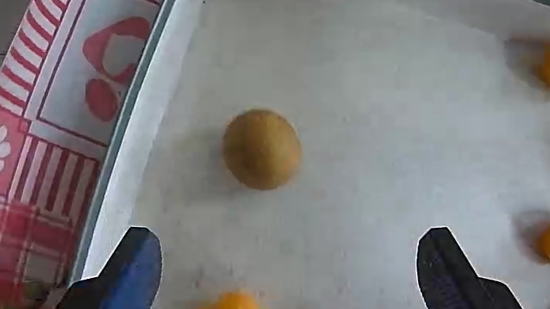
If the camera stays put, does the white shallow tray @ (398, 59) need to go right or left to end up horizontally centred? left
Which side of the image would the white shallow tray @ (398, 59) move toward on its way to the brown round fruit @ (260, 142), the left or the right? left
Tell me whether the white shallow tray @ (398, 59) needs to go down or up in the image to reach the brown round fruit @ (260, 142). down
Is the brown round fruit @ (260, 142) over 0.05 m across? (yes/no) no
